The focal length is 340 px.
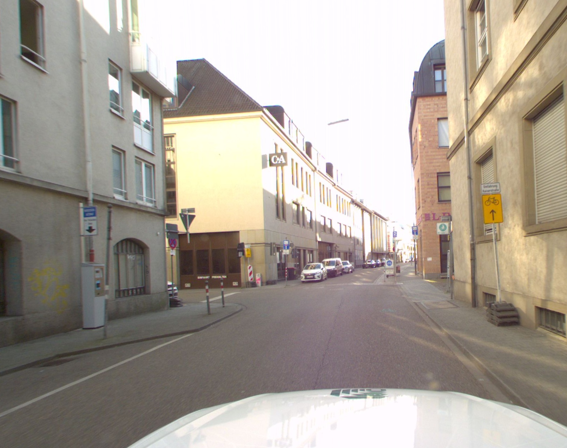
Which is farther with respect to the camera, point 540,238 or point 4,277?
point 4,277

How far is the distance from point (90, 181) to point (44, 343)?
14.2 feet

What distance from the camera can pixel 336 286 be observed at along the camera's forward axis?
2017cm

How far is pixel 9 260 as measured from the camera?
10350 millimetres

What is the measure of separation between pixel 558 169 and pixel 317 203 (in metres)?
35.5

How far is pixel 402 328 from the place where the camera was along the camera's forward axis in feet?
23.2

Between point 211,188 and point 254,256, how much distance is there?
19.0ft

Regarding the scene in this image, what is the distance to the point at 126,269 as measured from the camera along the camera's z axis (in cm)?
1218

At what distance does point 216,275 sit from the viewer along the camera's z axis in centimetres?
2641

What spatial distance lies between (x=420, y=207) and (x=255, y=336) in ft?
64.7

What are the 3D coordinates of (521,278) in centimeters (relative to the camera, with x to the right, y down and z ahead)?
(476, 105, 596)

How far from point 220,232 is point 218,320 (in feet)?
55.2

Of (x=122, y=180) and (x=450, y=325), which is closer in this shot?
(x=450, y=325)

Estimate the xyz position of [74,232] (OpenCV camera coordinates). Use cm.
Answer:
(-520, 30, 1012)

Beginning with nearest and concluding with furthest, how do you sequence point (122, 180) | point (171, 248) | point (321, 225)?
point (122, 180) → point (171, 248) → point (321, 225)

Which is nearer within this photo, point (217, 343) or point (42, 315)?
point (217, 343)

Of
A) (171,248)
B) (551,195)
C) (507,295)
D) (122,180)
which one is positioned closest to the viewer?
(551,195)

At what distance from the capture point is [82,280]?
33.3 feet

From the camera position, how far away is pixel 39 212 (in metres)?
9.33

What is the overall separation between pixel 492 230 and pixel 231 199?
2019 centimetres

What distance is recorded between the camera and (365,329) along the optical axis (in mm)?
7036

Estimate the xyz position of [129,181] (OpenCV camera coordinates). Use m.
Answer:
(-4.77, -1.28, 12.48)

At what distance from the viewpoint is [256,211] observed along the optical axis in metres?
25.6
